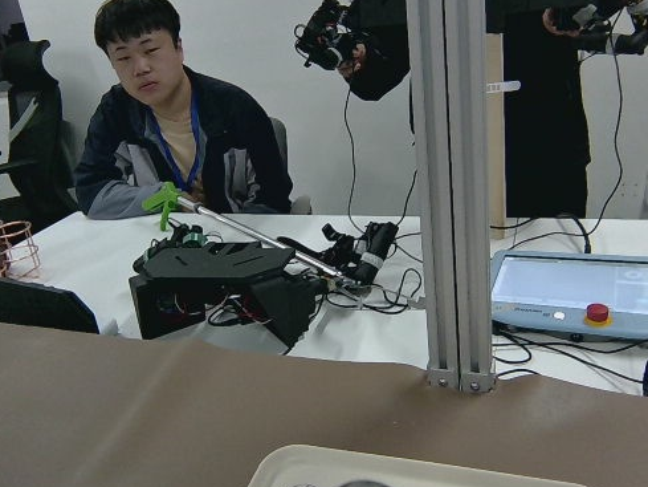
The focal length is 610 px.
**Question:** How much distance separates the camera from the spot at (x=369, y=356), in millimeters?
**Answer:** 917 mm.

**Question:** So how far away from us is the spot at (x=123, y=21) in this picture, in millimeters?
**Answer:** Somewhere near 1398 mm.

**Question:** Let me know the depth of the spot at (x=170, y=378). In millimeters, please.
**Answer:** It's 740 mm away.

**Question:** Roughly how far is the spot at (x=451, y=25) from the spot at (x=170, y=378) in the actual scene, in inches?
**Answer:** 20.0 in

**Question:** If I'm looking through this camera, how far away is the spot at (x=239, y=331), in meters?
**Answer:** 1.028 m or so.

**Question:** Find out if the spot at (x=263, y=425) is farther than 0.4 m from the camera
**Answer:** Yes.

